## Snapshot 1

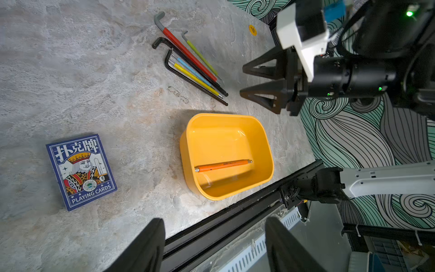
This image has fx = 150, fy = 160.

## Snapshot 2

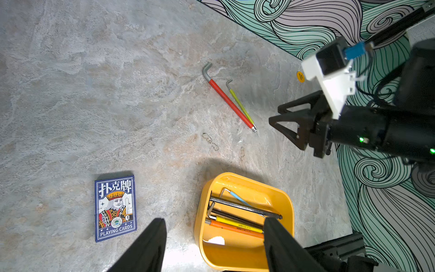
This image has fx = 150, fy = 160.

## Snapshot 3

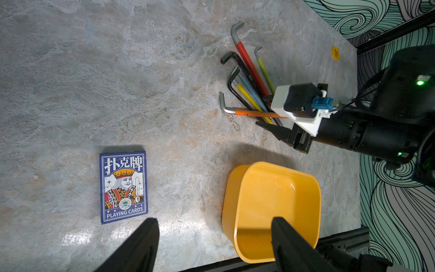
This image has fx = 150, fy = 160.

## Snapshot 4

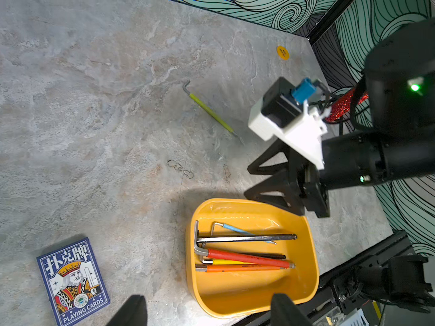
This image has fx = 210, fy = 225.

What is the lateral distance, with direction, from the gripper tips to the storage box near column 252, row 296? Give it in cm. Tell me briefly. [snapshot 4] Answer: Roughly 7.6 cm right.
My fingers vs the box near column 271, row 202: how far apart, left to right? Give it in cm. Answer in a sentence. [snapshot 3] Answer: That's 13.6 cm right.
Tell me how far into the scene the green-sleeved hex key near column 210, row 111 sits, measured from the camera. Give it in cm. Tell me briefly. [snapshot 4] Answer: Close to 46.7 cm.
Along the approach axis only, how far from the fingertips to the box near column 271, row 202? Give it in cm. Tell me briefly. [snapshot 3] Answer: Estimated 20.0 cm.
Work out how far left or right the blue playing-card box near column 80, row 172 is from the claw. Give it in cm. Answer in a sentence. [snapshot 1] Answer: It's 19.2 cm left.
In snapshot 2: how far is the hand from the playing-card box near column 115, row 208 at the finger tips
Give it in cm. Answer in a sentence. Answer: It's 24.3 cm.
